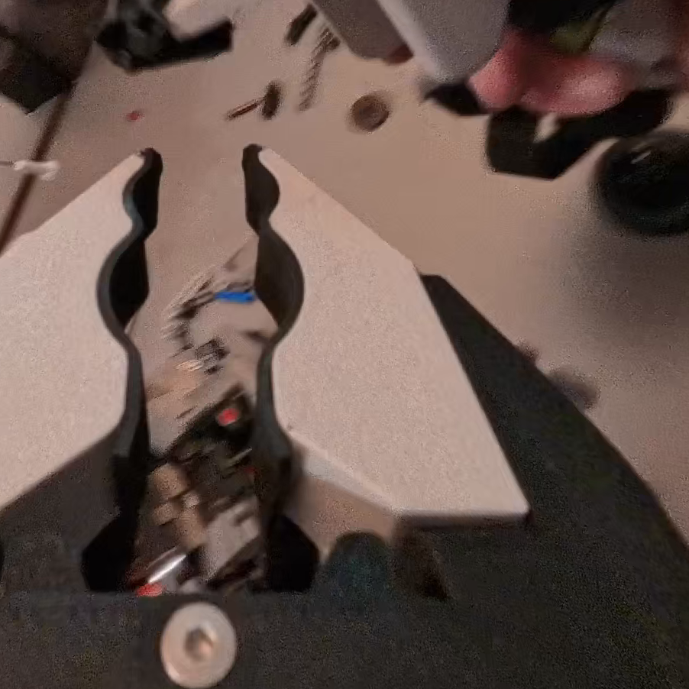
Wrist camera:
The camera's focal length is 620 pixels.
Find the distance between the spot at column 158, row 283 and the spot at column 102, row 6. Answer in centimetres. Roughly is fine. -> 30 centimetres
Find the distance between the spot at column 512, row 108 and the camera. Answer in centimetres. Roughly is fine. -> That's 22 centimetres.
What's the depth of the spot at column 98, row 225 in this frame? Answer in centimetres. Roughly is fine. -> 10 centimetres, roughly.
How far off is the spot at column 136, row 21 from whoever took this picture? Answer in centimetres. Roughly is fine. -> The camera is 11 centimetres from the spot at column 136, row 21.
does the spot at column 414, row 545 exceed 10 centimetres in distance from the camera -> No.
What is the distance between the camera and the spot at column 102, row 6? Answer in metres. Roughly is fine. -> Roughly 0.48 metres.
